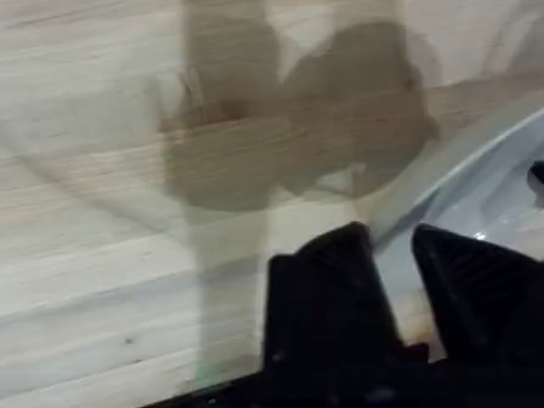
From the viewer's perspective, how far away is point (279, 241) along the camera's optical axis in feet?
1.467

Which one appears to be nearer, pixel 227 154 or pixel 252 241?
pixel 227 154

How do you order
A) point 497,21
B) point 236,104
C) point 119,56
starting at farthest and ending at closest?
point 497,21 > point 236,104 > point 119,56

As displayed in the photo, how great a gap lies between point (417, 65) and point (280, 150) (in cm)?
15.2

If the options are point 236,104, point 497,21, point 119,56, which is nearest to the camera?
point 119,56

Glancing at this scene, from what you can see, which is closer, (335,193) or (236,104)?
(236,104)

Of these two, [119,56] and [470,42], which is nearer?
[119,56]

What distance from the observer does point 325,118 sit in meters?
0.411

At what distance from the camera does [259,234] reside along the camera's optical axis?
439 mm

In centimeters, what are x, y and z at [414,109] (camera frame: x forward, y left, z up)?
(43.1, -14.1, 9.3)

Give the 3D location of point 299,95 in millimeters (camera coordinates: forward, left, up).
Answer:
(397, -25, 98)

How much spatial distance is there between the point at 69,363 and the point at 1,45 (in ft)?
0.960

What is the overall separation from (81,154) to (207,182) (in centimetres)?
10.6

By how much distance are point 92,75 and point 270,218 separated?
19.8cm

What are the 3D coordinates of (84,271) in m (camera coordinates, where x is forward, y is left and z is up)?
(0.407, 0.170, -0.062)

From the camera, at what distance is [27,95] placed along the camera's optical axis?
0.344 meters

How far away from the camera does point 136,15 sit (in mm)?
343

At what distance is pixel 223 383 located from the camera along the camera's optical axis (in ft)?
1.629

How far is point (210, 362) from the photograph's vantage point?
0.481m

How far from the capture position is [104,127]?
367mm

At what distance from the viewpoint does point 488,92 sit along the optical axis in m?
0.444

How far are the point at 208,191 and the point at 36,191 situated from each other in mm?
141

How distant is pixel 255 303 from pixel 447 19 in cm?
33.6
